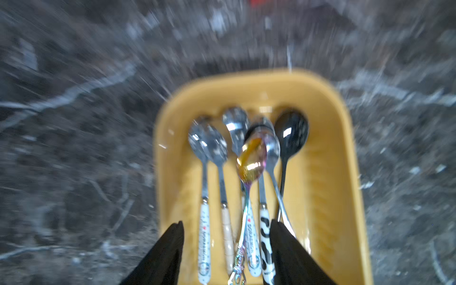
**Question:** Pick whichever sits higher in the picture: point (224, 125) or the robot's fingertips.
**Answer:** In the picture, point (224, 125) appears higher than the robot's fingertips.

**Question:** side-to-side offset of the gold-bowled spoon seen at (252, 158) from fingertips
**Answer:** About 2.8 cm right.

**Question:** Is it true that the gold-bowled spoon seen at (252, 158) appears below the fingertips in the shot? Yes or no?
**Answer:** No.

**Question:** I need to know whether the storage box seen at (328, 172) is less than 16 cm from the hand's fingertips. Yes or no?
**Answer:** yes

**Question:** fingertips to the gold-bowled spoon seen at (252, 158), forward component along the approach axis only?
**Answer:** 7.2 cm from the fingertips.

